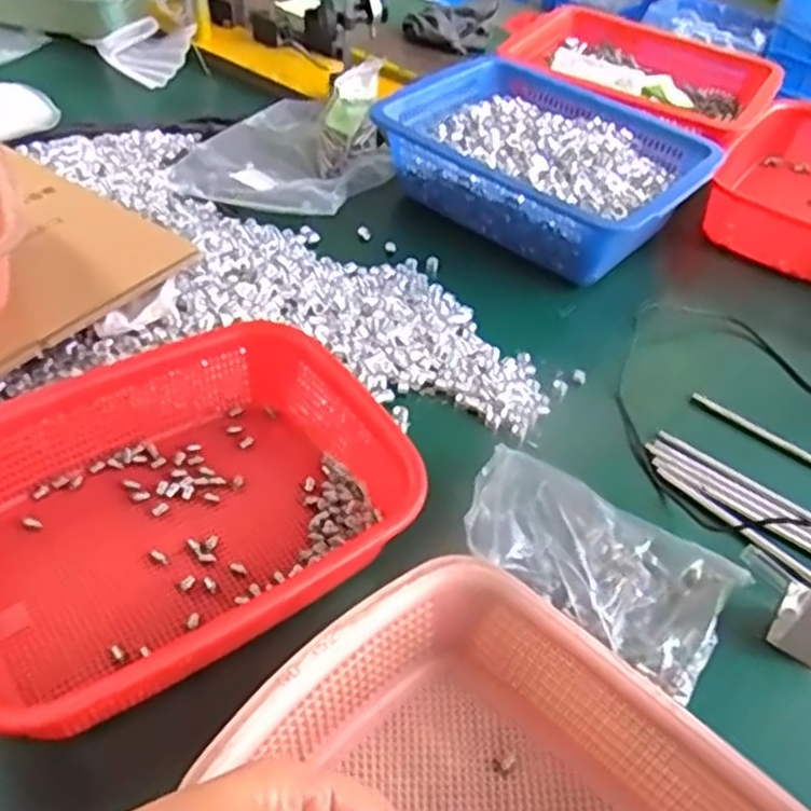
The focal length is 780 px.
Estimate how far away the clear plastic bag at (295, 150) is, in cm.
84.6
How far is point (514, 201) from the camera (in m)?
0.806
